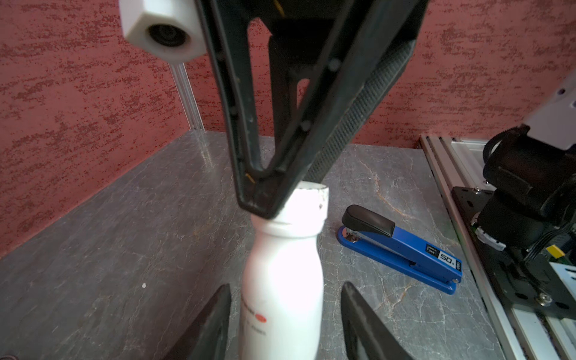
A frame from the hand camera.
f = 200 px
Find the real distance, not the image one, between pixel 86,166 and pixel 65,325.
33.4cm
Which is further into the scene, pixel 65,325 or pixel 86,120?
pixel 86,120
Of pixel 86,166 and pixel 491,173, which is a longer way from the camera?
pixel 86,166
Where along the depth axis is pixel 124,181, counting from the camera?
48.8cm
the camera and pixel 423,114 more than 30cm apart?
yes
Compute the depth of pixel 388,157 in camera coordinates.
48.4cm
